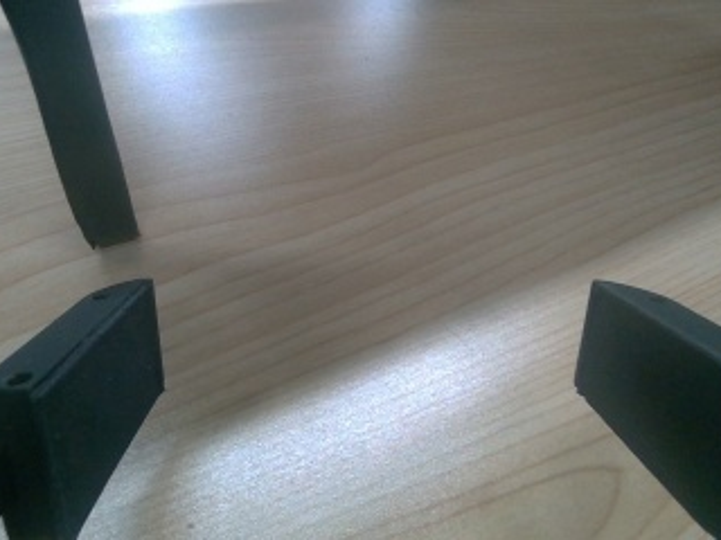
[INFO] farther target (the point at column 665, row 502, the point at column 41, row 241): the point at column 41, row 241
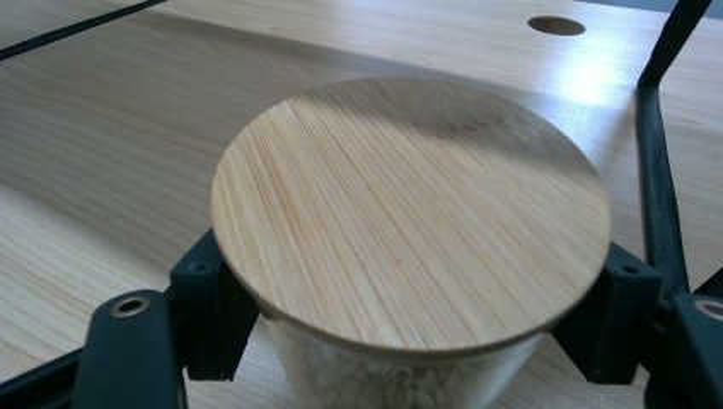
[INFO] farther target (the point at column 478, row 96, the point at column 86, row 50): the point at column 86, row 50
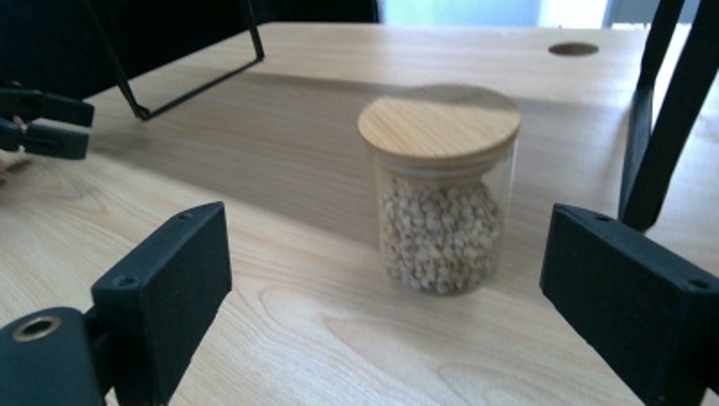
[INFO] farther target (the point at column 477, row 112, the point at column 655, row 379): the point at column 477, row 112
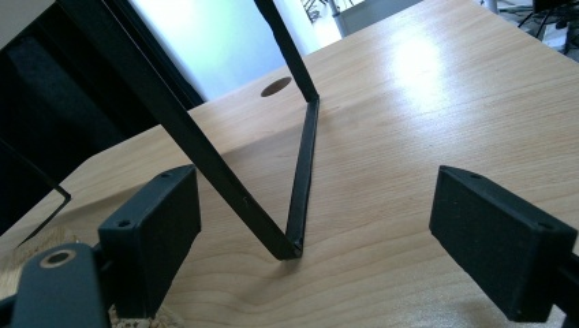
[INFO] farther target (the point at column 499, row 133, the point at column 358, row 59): the point at column 358, row 59
